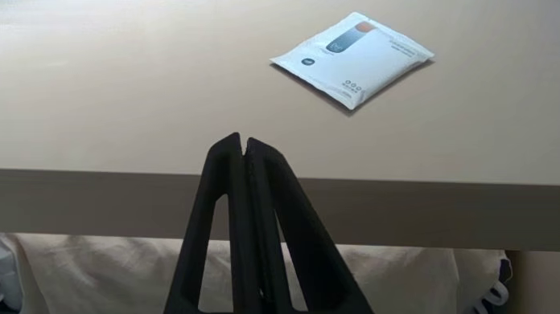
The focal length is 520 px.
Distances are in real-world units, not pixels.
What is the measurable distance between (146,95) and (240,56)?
0.342 feet

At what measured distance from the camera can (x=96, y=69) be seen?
1.602ft

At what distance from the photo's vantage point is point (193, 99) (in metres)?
0.47

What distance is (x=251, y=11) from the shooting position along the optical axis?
1.883 feet

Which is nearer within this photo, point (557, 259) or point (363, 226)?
point (363, 226)

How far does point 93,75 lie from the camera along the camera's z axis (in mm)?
482

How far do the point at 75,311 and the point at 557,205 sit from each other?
63.2cm

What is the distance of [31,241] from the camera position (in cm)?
70.2

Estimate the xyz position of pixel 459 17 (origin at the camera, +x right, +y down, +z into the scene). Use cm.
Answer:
(18.1, -14.4, 58.7)

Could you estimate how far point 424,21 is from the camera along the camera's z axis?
57.8 centimetres

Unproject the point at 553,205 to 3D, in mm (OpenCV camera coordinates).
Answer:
(211, 39, 449)

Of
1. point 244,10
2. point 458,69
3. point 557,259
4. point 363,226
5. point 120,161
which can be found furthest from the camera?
point 557,259

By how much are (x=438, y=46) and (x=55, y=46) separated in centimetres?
38.0

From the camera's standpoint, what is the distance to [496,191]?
435mm

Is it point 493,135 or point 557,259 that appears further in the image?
point 557,259

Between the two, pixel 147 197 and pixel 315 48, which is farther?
pixel 315 48

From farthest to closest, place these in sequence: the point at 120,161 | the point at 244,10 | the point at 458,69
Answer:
the point at 244,10
the point at 458,69
the point at 120,161

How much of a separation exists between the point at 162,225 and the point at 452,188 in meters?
0.24

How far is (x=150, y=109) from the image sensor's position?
453 mm

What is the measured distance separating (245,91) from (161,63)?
0.09 metres

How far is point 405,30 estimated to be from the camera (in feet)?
1.85

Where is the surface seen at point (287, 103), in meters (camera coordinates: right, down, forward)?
(0.004, -0.046, 0.472)

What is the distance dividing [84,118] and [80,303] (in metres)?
0.41
